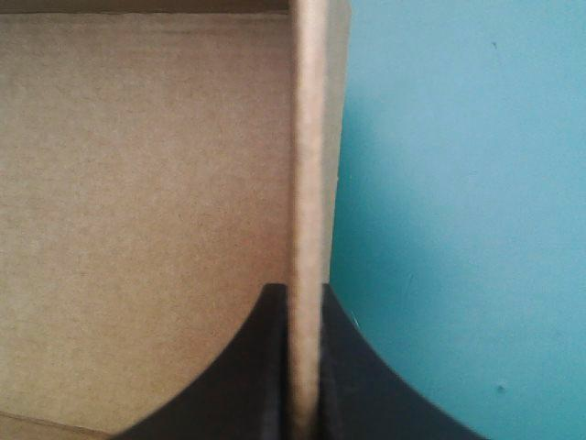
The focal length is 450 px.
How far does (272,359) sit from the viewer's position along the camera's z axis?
8.2 centimetres

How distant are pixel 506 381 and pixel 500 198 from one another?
0.090 m

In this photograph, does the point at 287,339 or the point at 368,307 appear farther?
the point at 368,307

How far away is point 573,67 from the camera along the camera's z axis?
22.2cm

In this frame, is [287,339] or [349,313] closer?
[287,339]

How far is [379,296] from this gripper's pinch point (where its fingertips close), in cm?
12.2

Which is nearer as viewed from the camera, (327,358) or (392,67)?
(327,358)

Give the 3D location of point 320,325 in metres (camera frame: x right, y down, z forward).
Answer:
(0.006, 0.027, 0.095)

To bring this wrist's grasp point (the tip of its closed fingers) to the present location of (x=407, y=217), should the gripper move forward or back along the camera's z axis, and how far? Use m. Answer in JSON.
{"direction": "forward", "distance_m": 0.111}

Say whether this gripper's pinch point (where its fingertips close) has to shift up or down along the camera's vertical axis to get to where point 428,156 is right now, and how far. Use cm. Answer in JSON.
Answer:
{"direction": "up", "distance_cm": 5.4}

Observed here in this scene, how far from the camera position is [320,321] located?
9.6cm

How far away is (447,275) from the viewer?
229mm

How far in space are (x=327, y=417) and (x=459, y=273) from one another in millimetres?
180

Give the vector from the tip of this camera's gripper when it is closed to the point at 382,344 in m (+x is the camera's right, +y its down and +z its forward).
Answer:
(0.045, 0.043, 0.112)

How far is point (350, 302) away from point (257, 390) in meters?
0.171

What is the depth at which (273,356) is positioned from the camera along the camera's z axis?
0.084 metres

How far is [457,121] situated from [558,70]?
0.052 meters

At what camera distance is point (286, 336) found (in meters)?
0.093

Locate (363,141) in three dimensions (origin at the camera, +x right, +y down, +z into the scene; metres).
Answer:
(0.037, -0.030, 0.238)

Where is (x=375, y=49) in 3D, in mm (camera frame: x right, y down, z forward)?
(44, -79, 239)

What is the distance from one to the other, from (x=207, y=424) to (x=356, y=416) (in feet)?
0.069

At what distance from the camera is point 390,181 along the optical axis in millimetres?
235

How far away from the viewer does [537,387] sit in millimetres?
221

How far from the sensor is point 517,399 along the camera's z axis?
22.3cm
